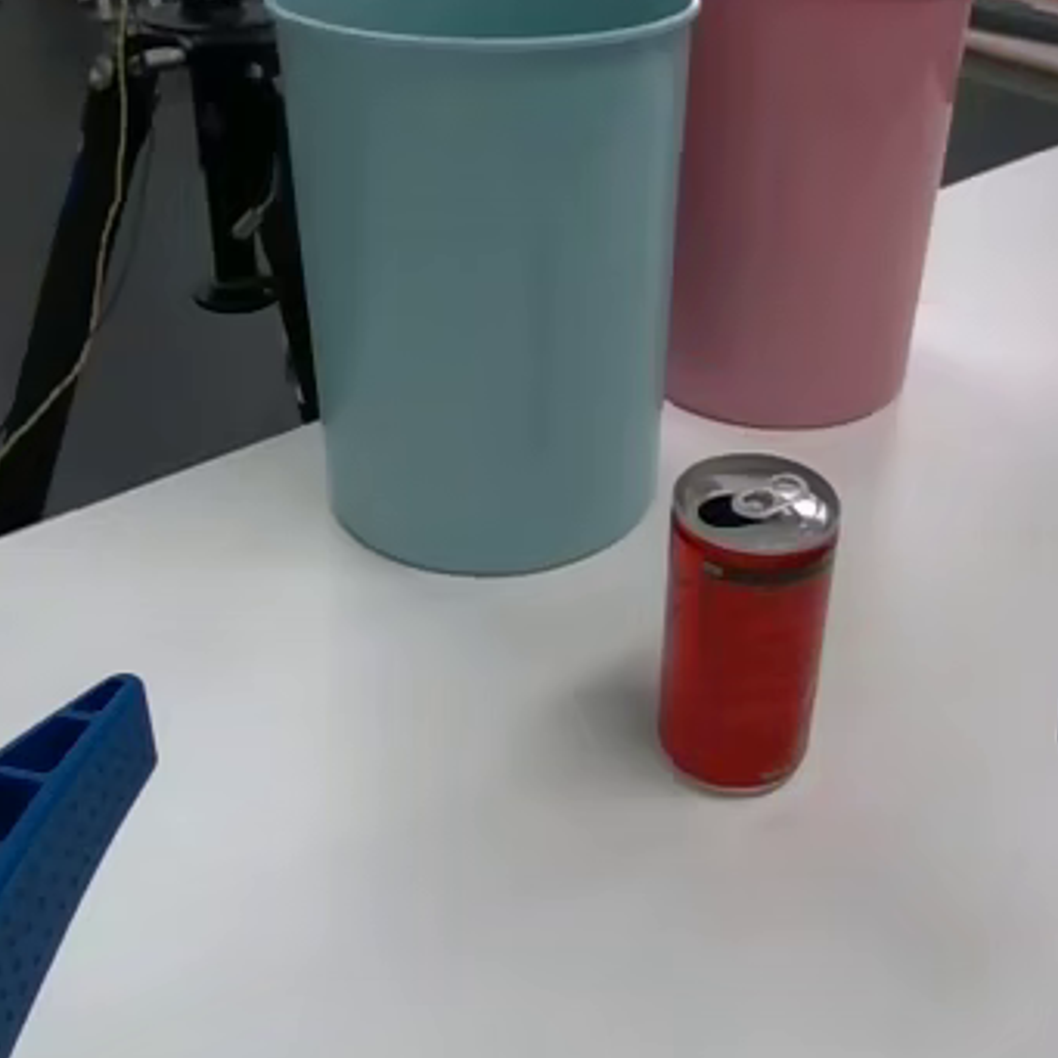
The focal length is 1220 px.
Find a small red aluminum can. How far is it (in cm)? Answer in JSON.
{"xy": [749, 560], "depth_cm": 35.6}
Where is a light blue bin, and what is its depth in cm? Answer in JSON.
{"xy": [485, 209], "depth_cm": 42.3}
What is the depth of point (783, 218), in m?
0.56
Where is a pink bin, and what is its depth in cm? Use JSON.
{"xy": [817, 119], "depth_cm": 53.3}
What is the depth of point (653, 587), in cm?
50.2
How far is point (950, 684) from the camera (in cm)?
45.2
